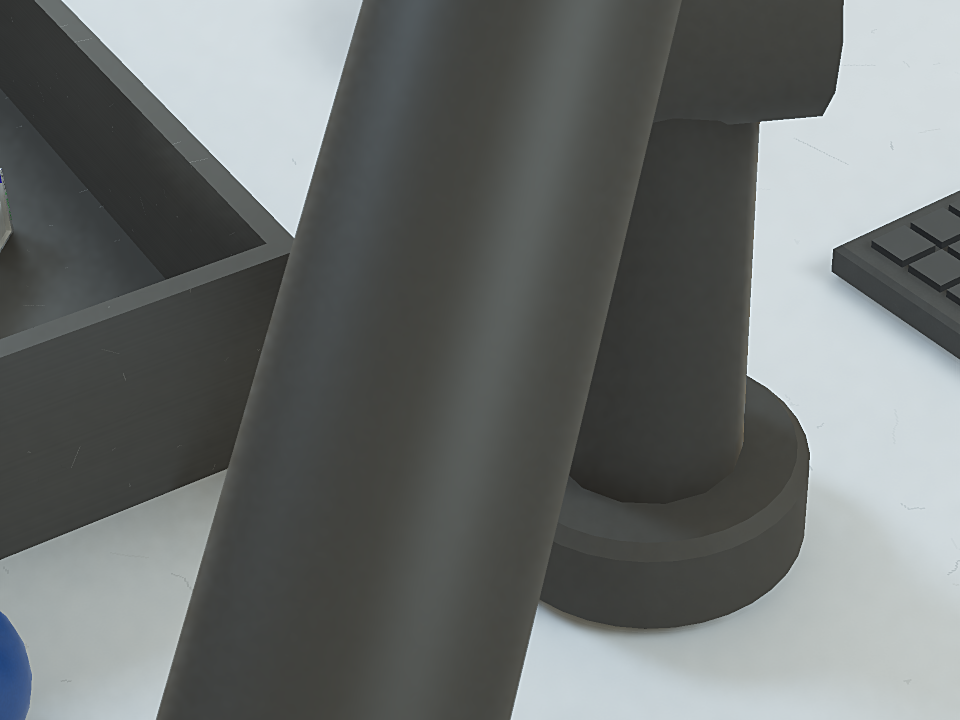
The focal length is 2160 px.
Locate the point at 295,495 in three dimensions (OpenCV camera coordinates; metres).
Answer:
(-0.030, 0.022, 0.352)

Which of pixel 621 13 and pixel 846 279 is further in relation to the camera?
pixel 846 279

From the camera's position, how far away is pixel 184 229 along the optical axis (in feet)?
2.48

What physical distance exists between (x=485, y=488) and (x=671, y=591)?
0.29 meters

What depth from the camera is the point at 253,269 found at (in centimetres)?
67.7

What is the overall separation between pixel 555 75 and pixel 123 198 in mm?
458

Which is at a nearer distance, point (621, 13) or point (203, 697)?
point (203, 697)

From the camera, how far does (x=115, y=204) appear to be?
0.82m

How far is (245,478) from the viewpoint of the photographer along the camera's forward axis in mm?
362

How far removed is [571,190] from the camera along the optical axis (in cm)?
37.3

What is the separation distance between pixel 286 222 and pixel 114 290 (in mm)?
75

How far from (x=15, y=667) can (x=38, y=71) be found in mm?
327

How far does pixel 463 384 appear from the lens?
0.36 metres

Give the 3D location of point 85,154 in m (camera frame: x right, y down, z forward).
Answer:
(-0.152, -0.079, 0.832)

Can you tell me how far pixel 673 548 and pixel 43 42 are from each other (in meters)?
0.35

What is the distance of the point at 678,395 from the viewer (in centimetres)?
61.8

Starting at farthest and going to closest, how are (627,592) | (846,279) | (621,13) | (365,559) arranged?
(846,279), (627,592), (621,13), (365,559)

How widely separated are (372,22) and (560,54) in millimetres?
37

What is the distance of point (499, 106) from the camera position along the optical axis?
37.0 centimetres

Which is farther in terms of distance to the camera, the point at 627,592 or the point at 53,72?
the point at 53,72

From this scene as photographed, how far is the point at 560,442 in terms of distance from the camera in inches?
14.58

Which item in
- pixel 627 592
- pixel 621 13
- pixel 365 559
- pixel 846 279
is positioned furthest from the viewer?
pixel 846 279

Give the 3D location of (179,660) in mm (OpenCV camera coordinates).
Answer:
(-50, 50, 359)
